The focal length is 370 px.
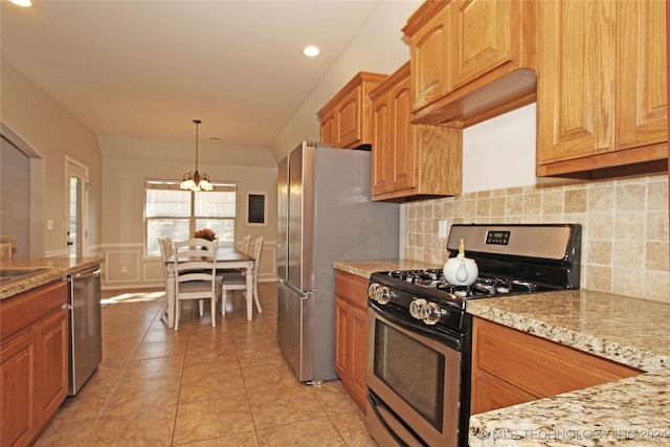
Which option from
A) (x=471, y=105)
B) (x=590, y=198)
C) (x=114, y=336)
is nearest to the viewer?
(x=590, y=198)

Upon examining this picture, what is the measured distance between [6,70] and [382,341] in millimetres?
4345

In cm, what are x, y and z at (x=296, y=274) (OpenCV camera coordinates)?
(-29, 38, 273)

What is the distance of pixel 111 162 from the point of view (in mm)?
6703

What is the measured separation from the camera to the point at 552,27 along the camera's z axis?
1.27 m

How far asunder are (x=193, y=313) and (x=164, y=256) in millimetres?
830

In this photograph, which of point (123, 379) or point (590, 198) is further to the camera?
point (123, 379)

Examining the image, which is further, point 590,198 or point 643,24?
point 590,198

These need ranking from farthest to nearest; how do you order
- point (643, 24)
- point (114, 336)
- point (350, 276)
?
point (114, 336) > point (350, 276) > point (643, 24)

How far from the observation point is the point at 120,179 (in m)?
6.75

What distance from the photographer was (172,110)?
502 centimetres

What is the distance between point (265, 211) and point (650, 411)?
7.36 meters

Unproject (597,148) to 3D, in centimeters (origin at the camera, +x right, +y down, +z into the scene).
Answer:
(82, -24, 115)

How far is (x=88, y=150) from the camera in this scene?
5.88 m

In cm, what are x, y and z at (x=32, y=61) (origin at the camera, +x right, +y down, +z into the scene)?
(-294, -158, 356)

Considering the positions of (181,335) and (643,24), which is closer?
(643,24)

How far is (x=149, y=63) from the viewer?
3.61 metres

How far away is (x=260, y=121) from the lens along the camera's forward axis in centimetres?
556

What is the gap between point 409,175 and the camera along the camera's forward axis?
2215 mm

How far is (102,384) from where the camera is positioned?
2631 millimetres

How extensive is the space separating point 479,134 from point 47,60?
4.03 m

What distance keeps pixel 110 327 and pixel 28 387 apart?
260 centimetres

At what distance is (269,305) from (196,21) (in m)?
3.71
